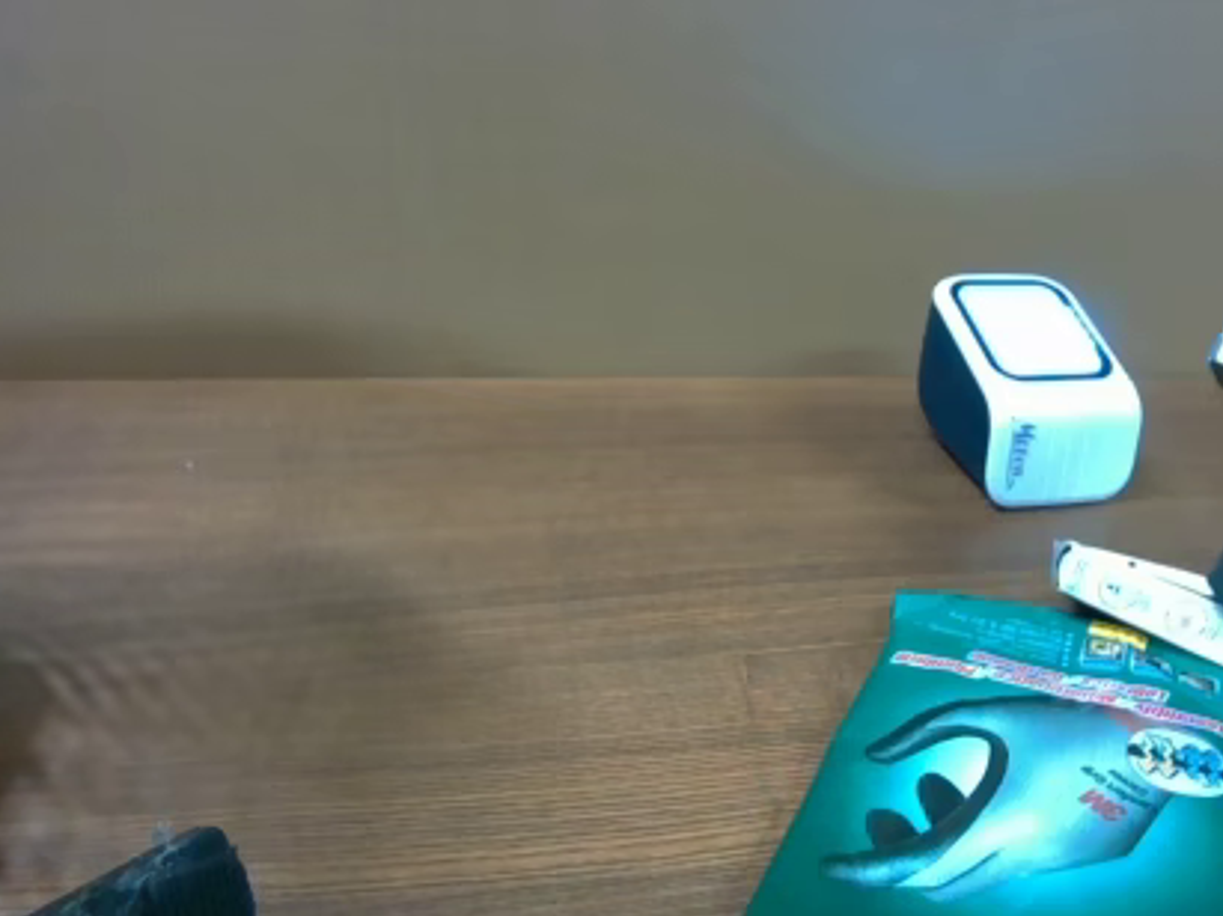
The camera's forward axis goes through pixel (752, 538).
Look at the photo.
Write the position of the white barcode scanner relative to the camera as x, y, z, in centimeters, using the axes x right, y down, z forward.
(13.7, -7.3, 47.9)
